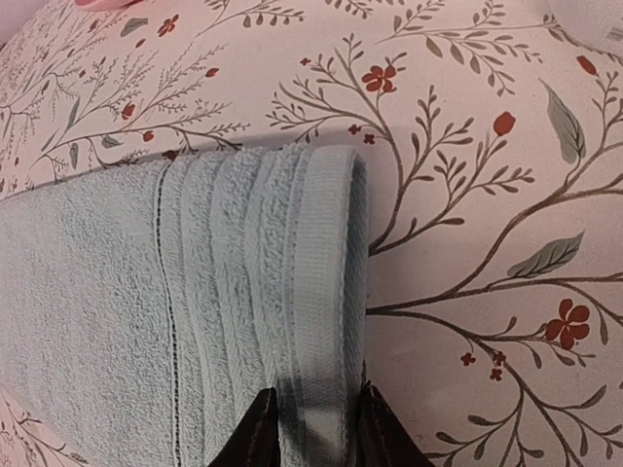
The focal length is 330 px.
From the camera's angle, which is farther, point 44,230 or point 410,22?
point 44,230

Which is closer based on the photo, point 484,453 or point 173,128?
point 484,453

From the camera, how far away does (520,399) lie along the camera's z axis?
7.9 centimetres

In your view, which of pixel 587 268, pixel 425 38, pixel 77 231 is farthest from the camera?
pixel 77 231

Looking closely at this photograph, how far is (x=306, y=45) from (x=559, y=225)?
11.8 cm

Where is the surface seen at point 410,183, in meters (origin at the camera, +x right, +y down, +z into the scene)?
(0.031, -0.015, 0.102)

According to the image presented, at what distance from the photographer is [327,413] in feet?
0.28

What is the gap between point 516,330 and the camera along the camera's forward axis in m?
0.08

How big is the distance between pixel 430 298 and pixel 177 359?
93 millimetres

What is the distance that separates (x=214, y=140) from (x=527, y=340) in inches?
5.35

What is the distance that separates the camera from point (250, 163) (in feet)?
0.33

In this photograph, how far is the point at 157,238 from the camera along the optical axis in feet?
0.38

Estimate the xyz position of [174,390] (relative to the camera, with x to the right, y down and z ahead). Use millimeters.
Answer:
(-54, 62, 111)

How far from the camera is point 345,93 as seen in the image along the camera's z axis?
0.378 feet

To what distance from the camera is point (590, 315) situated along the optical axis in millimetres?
76

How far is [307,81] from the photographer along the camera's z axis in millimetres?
121
